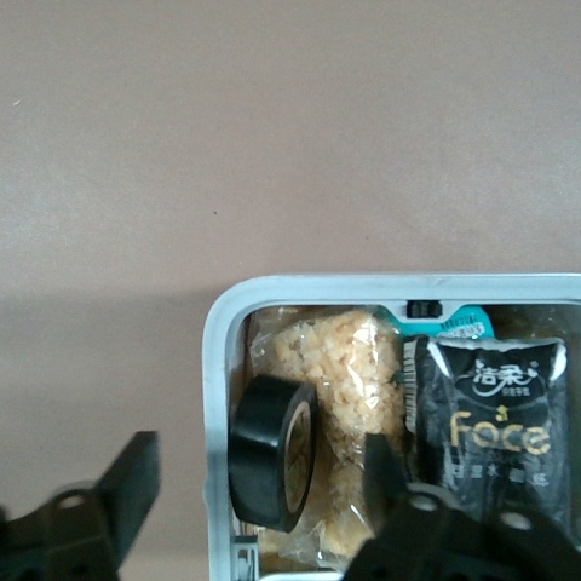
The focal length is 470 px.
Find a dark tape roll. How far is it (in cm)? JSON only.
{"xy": [274, 424], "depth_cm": 15.6}
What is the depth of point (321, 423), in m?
0.177
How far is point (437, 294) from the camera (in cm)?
15.3
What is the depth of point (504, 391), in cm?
14.8
